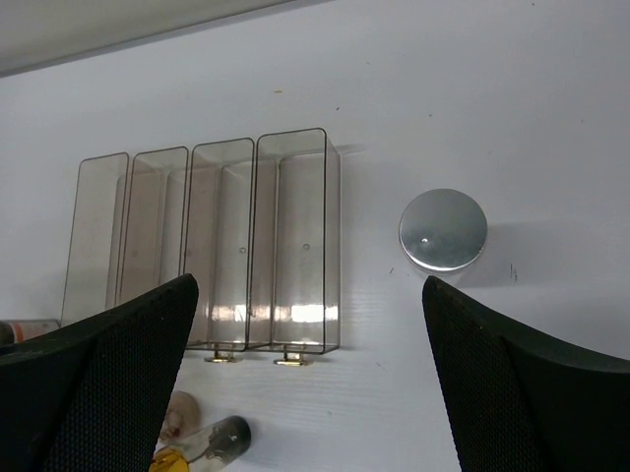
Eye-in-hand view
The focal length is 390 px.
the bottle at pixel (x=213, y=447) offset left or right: Left by 3.8 in.
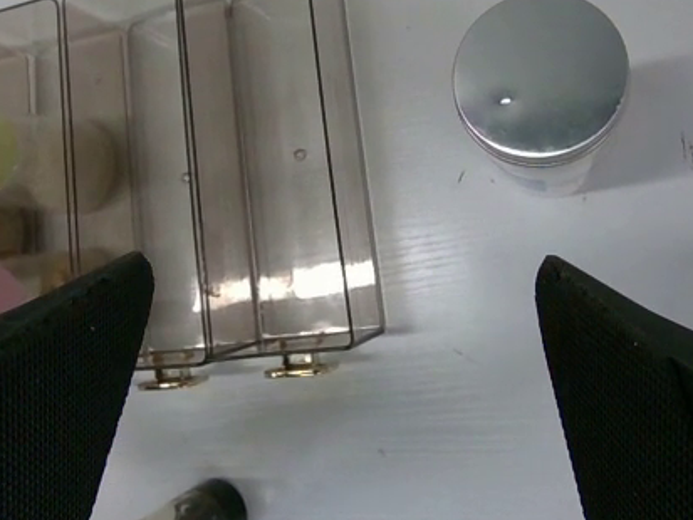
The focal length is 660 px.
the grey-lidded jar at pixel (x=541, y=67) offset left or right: Right by 2.5 in.
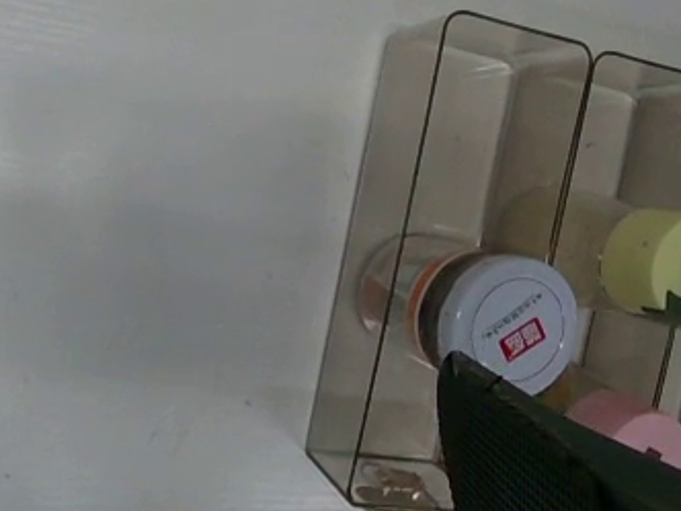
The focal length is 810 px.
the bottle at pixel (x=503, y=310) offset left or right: Right by 4.6 in.
